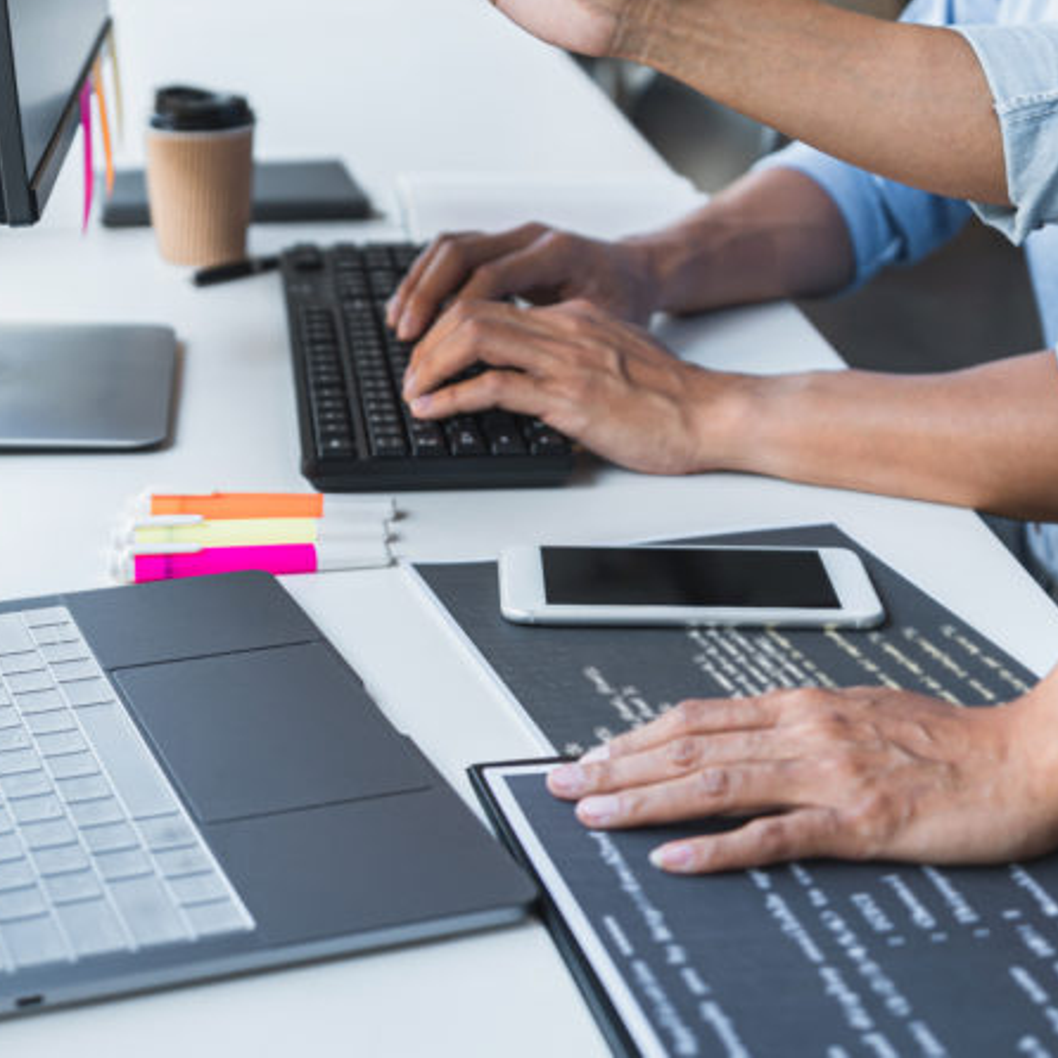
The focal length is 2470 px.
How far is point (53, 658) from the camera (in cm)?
88.8
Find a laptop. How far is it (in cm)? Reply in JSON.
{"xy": [24, 755], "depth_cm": 82.9}
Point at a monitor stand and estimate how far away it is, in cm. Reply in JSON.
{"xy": [10, 390], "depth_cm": 113.5}
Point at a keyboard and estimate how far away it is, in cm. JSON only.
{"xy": [22, 795], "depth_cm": 80.7}
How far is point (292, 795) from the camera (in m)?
0.813
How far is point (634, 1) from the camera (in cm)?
103.1
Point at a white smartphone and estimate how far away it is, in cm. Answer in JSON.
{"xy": [686, 587], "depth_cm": 94.7}
